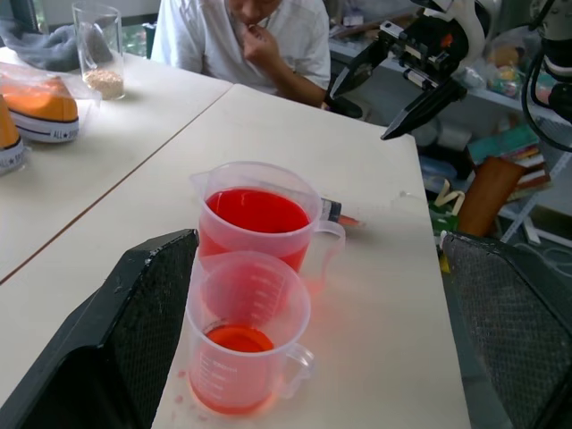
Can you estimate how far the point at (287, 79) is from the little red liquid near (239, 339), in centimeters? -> 79.6 centimeters
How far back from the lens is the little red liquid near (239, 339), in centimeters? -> 26.2 centimeters
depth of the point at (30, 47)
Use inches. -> 22.4 inches
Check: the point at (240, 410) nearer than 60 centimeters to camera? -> yes
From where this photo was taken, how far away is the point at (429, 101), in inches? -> 12.1 inches
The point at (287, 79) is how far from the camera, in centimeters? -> 91.8 centimeters
